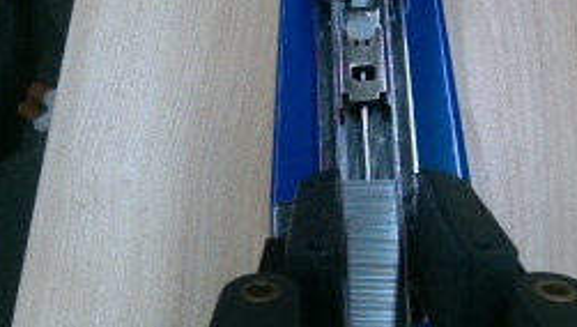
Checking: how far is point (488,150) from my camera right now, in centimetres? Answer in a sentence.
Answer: Point (488,150) sits 14.6 centimetres from the camera.
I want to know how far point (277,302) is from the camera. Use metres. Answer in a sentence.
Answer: Point (277,302) lies at roughly 0.067 metres from the camera.
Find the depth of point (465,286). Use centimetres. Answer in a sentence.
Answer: Point (465,286) is at a depth of 7.1 centimetres.
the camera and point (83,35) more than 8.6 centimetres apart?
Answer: yes
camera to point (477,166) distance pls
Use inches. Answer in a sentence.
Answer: Point (477,166) has a depth from the camera of 5.7 inches.
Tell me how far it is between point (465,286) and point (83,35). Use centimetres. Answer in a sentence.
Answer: Point (83,35) lies at a distance from point (465,286) of about 15.6 centimetres.
